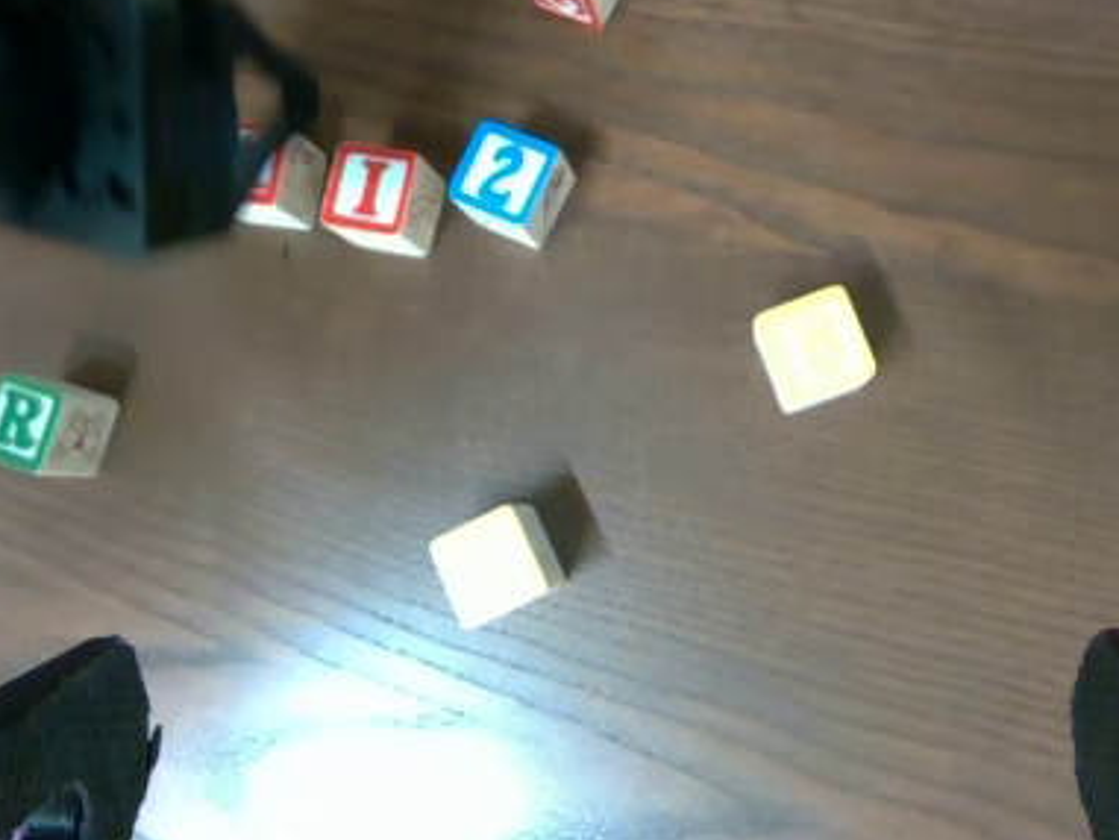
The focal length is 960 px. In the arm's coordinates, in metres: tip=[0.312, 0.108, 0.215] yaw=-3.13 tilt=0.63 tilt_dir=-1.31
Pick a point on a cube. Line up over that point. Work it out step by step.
Cube: at (812, 339)
Going straight down, the gripper lands at: (715, 586)
Error right in the image ≈ 0.032 m
Error up in the image ≈ 0.076 m
Image right, in the arm's axes = (cos(yaw), sin(yaw)) = (cos(-3.13), sin(-3.13)) = (-1.000, -0.012)
Image up, in the arm's axes = (-sin(yaw), cos(yaw)) = (0.012, -1.000)
Move = error right × image right + error up × image up = 0.032 × (-1.000, -0.012) + 0.076 × (0.012, -1.000) = (-0.031, -0.076) m
Target = tip + move = (0.312, 0.108) + (-0.031, -0.076) = (0.281, 0.032) m
Length of the move = √((-0.031)² + (-0.076)²) = 0.082 m
Already lined up (within 0.02 m)? 0.082 ≥ 0.02, so no
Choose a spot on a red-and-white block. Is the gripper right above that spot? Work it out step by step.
Red-and-white block: at (386, 192)
Going straight down, the gripper lands at: (715, 586)
Error right in the image ≈ -0.107 m
Error up in the image ≈ 0.128 m
Image right, in the arm's axes = (cos(yaw), sin(yaw)) = (cos(-3.13), sin(-3.13)) = (-1.000, -0.012)
Image up, in the arm's axes = (-sin(yaw), cos(yaw)) = (0.012, -1.000)
Move = error right × image right + error up × image up = -0.107 × (-1.000, -0.012) + 0.128 × (0.012, -1.000) = (0.109, -0.127) m
Target = tip + move = (0.312, 0.108) + (0.109, -0.127) = (0.421, -0.019) m
Length of the move = √(0.109² + (-0.127)²) = 0.167 m
Lined up (within 0.02 m)? 0.167 ≥ 0.02, so no
